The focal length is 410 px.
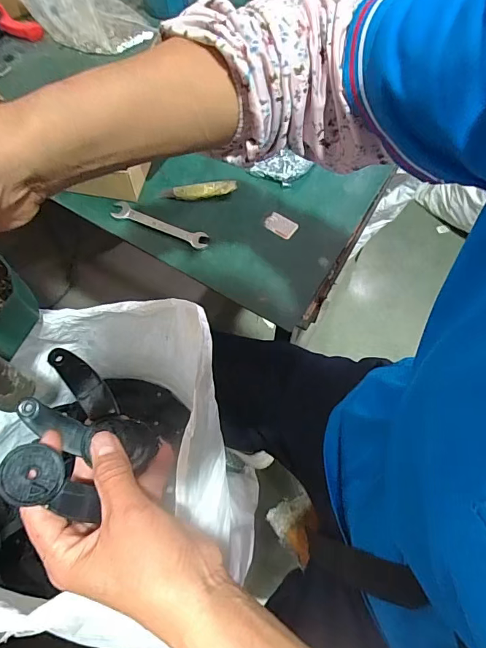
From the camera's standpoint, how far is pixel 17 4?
0.607m

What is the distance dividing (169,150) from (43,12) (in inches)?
21.89

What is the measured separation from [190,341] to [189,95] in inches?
10.20

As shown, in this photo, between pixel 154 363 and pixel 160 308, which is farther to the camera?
pixel 154 363

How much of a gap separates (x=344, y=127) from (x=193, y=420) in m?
0.261

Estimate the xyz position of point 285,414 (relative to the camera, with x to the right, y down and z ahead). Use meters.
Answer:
(0.057, 0.122, 0.551)

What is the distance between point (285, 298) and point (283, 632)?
0.336 metres

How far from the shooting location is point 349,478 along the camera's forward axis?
1.354ft

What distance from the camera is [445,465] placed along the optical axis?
0.257m

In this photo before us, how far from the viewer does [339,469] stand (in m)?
0.425

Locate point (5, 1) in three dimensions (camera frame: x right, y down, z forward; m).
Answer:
(-0.347, -0.471, 0.606)

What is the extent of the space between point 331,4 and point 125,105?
134mm

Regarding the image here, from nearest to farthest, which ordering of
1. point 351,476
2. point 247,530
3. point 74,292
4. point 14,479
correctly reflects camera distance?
point 14,479 → point 351,476 → point 247,530 → point 74,292

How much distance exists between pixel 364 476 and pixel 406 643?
0.430ft

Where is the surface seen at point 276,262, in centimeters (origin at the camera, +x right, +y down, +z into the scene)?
(4.3, -7.8, 52.0)

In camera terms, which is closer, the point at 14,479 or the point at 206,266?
the point at 14,479

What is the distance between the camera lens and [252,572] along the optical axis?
37.87 inches

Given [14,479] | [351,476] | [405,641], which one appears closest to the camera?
[14,479]

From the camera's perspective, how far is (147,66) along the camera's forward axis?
0.722ft

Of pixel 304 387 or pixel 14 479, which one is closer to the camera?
pixel 14 479

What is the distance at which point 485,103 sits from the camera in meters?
0.204

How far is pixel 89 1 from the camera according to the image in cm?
60.6

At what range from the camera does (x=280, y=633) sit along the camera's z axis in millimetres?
232
